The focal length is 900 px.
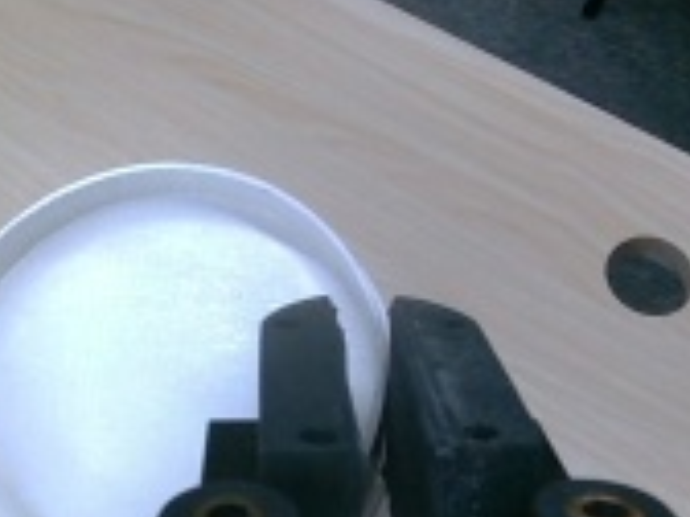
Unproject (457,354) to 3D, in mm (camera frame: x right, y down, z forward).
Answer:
(12, 11, 97)

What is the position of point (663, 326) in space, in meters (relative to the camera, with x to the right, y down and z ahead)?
(0.176, 0.038, 0.507)

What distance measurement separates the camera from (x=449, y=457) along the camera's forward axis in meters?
0.079

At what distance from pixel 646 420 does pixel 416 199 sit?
0.592ft

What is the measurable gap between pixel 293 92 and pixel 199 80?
0.063m

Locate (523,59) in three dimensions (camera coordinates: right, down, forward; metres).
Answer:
(0.272, -0.305, 1.423)

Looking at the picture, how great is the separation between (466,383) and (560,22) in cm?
145.5

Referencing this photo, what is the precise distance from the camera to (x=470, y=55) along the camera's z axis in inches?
23.39

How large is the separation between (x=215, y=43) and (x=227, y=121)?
0.210ft

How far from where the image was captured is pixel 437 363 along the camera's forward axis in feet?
0.313

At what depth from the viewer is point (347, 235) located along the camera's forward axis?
1.751ft

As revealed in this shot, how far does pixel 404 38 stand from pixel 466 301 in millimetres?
191

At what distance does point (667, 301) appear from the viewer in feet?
1.715

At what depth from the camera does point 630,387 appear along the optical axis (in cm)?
49.0

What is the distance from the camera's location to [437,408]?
8.7 cm

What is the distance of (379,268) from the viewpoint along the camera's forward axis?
1.716 ft

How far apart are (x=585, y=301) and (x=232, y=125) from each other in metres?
0.240

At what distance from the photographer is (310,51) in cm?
59.6
